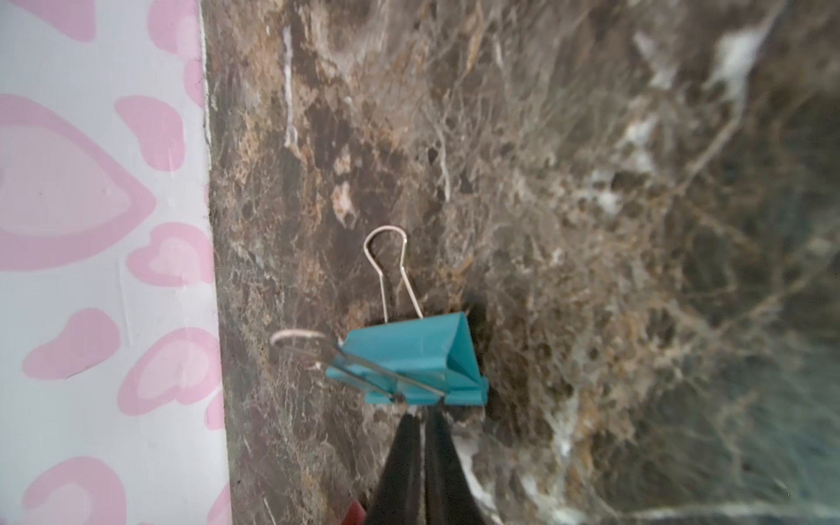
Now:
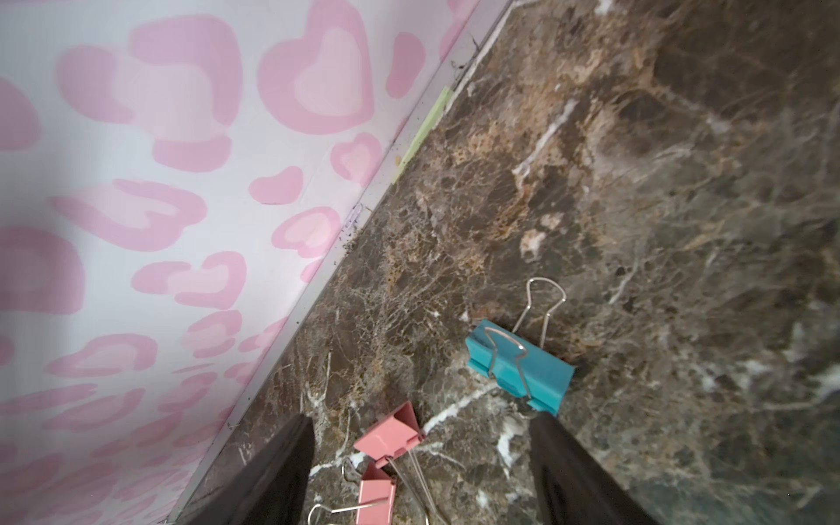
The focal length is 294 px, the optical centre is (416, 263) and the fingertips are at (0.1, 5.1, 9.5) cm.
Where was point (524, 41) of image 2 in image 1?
[223, 18]
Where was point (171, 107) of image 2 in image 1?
out of view
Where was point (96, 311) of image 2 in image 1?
out of view
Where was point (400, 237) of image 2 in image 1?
[246, 306]
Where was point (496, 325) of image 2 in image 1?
[367, 328]
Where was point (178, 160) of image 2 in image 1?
out of view
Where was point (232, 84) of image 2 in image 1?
out of view
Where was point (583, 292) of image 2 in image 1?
[417, 213]
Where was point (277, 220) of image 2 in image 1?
[113, 382]
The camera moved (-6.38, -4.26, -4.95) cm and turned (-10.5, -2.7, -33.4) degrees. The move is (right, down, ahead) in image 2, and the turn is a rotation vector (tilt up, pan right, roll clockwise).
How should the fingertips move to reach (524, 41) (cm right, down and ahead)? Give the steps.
Same point in image 1: (223, 18)
Lens distortion: small
With the camera's turn undone = (223, 18) rotated by (10.5, 2.7, 33.4) degrees = (416, -167)
Shift in y = -167 − 41 = -208 px
Pixels from centre = -167 − 263 = -430 px
Depth = (focal length × move down − pixels from centre × move ahead) ÷ shift = (294 × (-4.26) − (-430) × (-4.95)) ÷ (-208) = (-1252.44 − 2128.5) ÷ (-208) = -3380.94 ÷ (-208) = 16.3 cm
Right of the camera ≈ 6.0 cm
Down from the camera ≈ -11.5 cm
From the fingertips = (right, down, depth) − fingertips = (6.0, -11.5, 16.3) − (0.1, 5.1, 9.5) = (5.9, -16.6, 6.8) cm
Would closing now pinch that exact spot? no
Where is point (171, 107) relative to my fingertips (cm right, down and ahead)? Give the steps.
Same point in image 1: out of view, so can't triangulate
Depth ≈ 15.2 cm
Right of the camera ≈ -12.7 cm
Down from the camera ≈ -7.5 cm
From the fingertips = (right, down, depth) − fingertips = (-12.7, -7.5, 15.2) − (0.1, 5.1, 9.5) = (-12.8, -12.6, 5.7) cm
Would closing now pinch that exact spot? no
